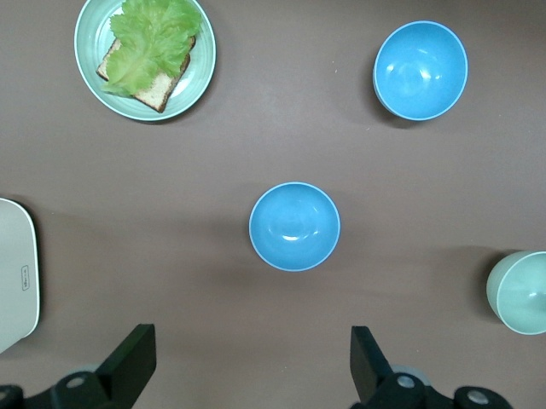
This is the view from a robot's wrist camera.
**Question:** Is the blue bowl at (x=421, y=63) small enough across to fit a 8.2 cm opening? Yes or no?
**Answer:** no

**Question:** What depth does the camera see the pale green bowl at (x=516, y=281) at?
**Answer:** 55.3 cm

**Question:** Looking at this photo, what's the depth of the blue bowl at (x=421, y=63)?
**Answer:** 49.7 cm

